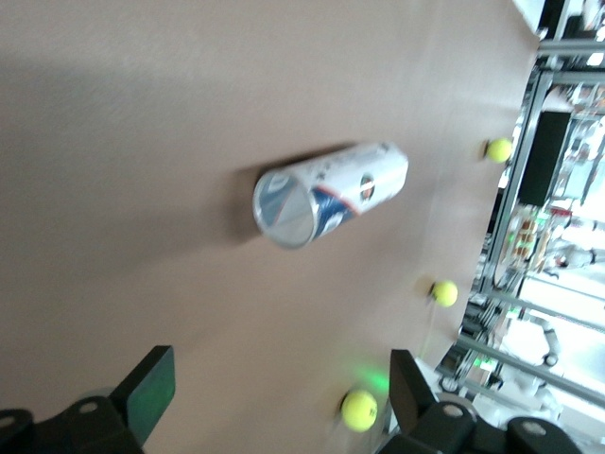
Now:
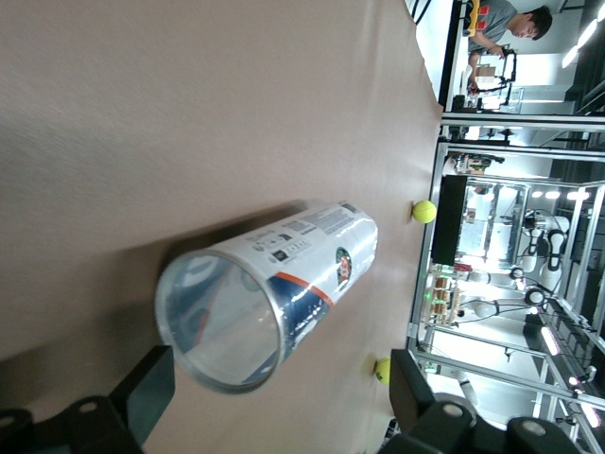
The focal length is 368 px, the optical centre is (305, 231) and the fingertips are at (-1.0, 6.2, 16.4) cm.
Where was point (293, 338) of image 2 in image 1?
[323, 225]
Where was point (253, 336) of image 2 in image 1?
[305, 223]
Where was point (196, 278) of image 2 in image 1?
[276, 186]
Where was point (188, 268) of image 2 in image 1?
[271, 180]
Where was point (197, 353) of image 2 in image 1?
[274, 227]
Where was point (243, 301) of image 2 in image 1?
[302, 203]
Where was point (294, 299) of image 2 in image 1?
[325, 203]
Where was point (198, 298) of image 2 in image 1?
[276, 196]
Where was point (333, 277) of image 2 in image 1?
[356, 195]
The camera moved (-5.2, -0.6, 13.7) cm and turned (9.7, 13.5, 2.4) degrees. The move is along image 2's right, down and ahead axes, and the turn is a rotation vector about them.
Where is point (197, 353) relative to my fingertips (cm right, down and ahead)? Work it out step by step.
Same point in image 1: (274, 227)
Lens distortion: small
Corrected for the turn = (274, 227) rotated by (-9.7, -13.5, -2.4) degrees = (183, 295)
Shift in y = 295 - 353 = -58 px
Pixels from centre = 295 - 231 = 64 px
Depth = (focal length × move down - pixels from centre × move ahead) / shift = (368 × (-0.6) - 64 × 13.7) / (-58) = (-220.8 - 876.8) / (-58) = -1097.6 / (-58) = 18.9 cm
Right of the camera = (x - centre x) × depth / focal length = (197 - 305) × 18.9 / 368 = -5.5 cm
Down from the camera = (y - centre y) × depth / focal length = (353 - 231) × 18.9 / 368 = 6.3 cm
Offset = (right, down, depth) - fingertips = (-5.5, 6.3, 18.9) - (-1.0, 6.2, 16.4) = (-4.5, 0.1, 2.5) cm
If I closed now, would that point be between the fingertips? no
